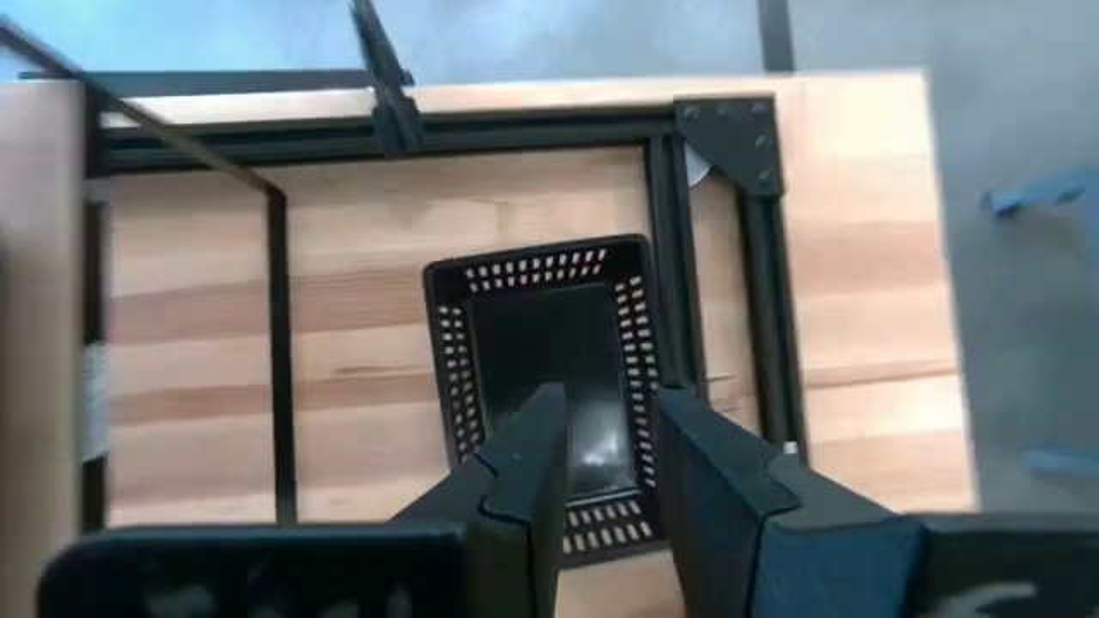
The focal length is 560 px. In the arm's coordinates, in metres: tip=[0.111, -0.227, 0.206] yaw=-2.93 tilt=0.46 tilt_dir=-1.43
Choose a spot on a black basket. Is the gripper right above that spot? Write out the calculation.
Black basket: pixel (543, 311)
Spot straight below the gripper: (562, 380)
Gap right in the image ≈ -0.012 m
Gap up in the image ≈ 0.039 m
Image right, in the arm's axes = (cos(yaw), sin(yaw)) = (cos(-2.93), sin(-2.93)) = (-0.978, -0.210)
Image up, in the arm's axes = (-sin(yaw), cos(yaw)) = (0.210, -0.978)
Move = gap right * image right + gap up * image up = -0.012 * (-0.978, -0.210) + 0.039 * (0.210, -0.978) = (0.020, -0.036) m
Goal = tip + move = (0.111, -0.227) + (0.020, -0.036) = (0.131, -0.263) m
Distance to move = sqrt(0.020^2 + (-0.036)^2) = 0.041 m
Lined up (within 0.02 m)? 0.041 >= 0.02, so no
